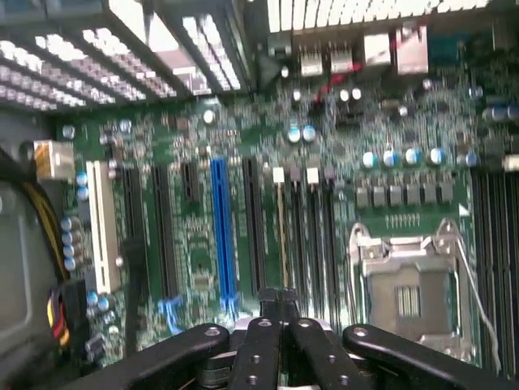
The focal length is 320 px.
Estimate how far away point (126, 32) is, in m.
0.125
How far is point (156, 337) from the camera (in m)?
0.222
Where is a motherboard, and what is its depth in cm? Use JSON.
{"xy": [332, 195], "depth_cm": 20.5}
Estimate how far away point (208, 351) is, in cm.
9.2
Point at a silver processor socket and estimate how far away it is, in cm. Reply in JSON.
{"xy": [409, 290], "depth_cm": 20.4}
